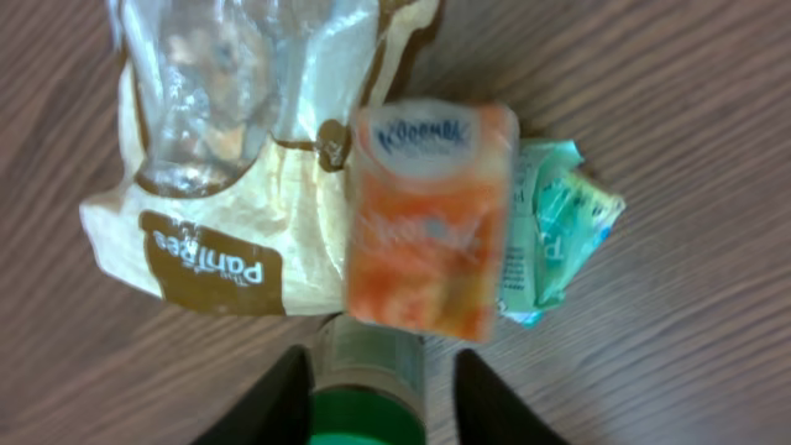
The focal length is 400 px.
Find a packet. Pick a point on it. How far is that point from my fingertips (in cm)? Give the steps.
Where the fingertips would meet: at (391, 368), depth ≈ 9.5 cm
Packet: at (433, 144), depth ≈ 13.2 cm
Ahead = object depth − fingertip depth = 13.2 − 9.5 = 3.7 cm
Right of the fingertips ≈ 1.4 cm
Down from the fingertips ≈ -6.0 cm
Straight-line distance = √(ahead² + right² + down²) = √(3.7² + 1.4² + (-6.0)²) = 7.2 cm
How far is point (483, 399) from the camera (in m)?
0.068
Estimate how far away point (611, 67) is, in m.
0.174
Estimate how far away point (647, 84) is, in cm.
17.6
